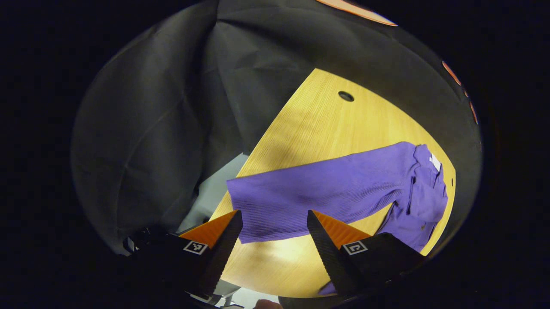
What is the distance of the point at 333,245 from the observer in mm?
75

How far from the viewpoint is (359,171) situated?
24.8 centimetres

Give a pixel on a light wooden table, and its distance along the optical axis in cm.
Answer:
(318,129), 28.9 cm

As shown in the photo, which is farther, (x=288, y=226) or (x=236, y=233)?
(x=288, y=226)

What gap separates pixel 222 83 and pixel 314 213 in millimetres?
740

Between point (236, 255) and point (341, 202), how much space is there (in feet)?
0.721

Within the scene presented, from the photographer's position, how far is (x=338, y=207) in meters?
0.214

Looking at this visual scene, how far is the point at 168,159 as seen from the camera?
464 mm

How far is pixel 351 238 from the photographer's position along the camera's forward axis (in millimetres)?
77

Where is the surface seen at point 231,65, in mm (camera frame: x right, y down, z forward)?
(-197, -483, 473)

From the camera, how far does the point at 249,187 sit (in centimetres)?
22.4

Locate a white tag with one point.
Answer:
[435,162]

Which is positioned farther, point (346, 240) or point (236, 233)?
point (236, 233)

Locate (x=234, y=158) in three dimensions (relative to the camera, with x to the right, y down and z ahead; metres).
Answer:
(-0.322, -0.001, 1.074)

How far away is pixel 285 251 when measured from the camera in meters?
0.185

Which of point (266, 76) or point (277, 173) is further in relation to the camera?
point (266, 76)

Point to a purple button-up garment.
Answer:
(412, 201)

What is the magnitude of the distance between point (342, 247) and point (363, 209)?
0.658 feet

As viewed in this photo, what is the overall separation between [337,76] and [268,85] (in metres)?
0.330

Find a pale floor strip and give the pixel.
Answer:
(206,201)

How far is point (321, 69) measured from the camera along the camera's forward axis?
42.3 cm
